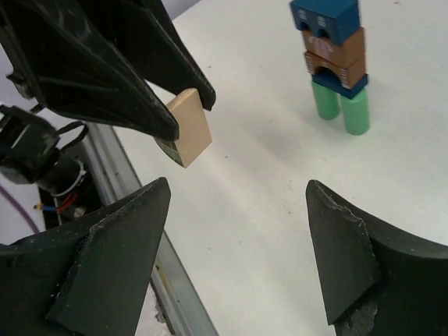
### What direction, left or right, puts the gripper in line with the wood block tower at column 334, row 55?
Right.

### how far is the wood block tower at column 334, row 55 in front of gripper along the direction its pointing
18.0 centimetres.

